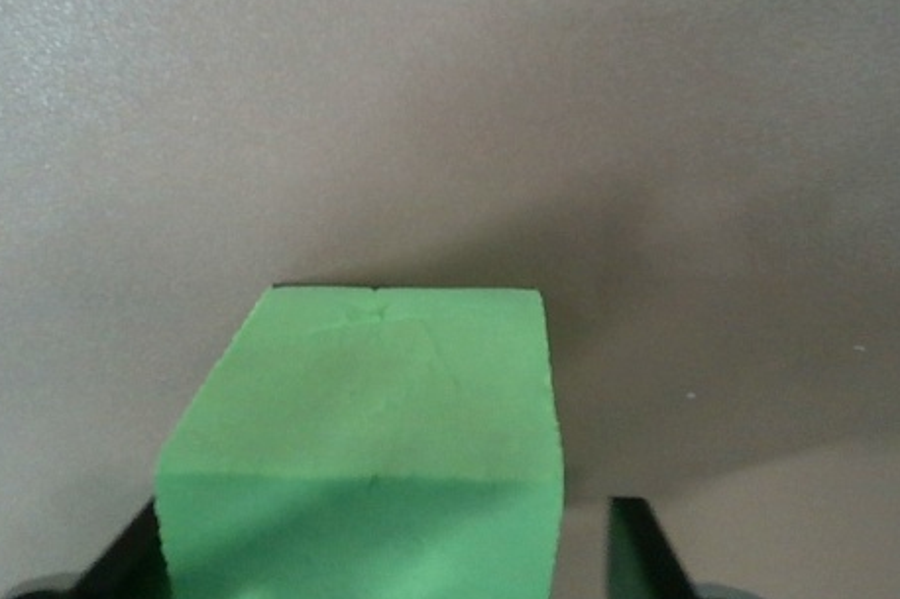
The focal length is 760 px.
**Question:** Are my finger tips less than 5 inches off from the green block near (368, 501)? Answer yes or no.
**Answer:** Yes

